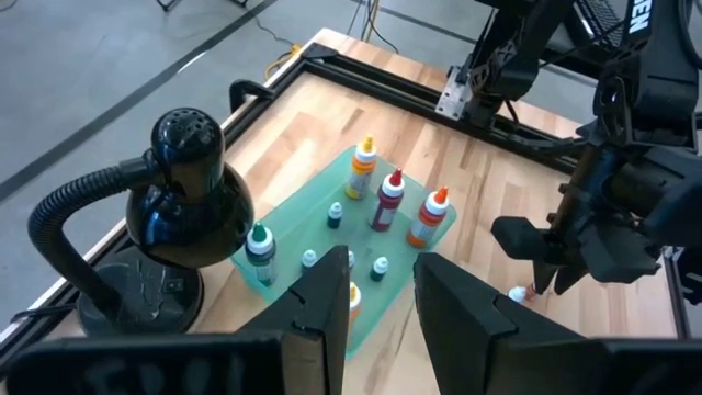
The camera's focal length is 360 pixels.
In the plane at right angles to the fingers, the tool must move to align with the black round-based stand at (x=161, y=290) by 22.7 centimeters to the left and 17.4 centimeters down.
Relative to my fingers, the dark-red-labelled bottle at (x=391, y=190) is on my right.
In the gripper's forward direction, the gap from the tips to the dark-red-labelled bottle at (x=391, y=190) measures 33.8 centimeters.
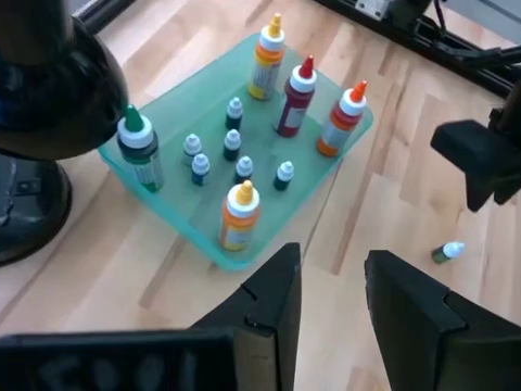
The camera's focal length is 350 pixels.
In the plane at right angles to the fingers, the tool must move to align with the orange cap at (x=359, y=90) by 4.7 centimeters to the right and 3.6 centimeters up.
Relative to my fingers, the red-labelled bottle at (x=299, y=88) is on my left.
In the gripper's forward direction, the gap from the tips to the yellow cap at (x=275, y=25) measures 33.3 centimeters.
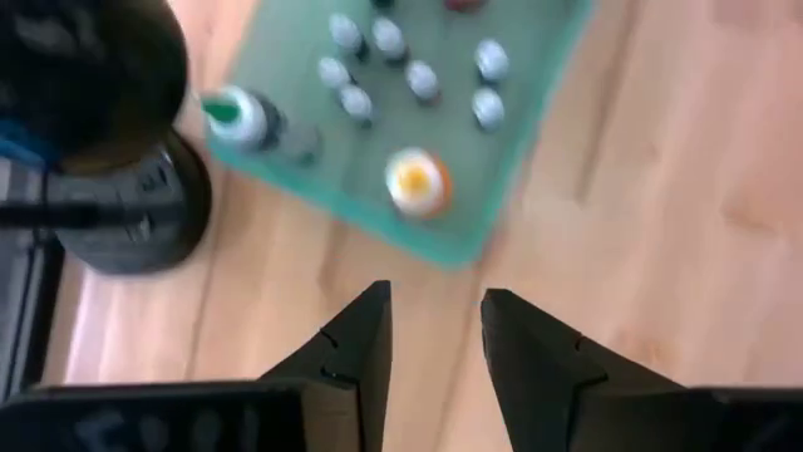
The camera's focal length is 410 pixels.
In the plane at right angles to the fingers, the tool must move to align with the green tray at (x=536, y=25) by 8.2 centimeters to the right and 9.4 centimeters up.
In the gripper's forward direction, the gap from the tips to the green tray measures 22.1 centimeters.
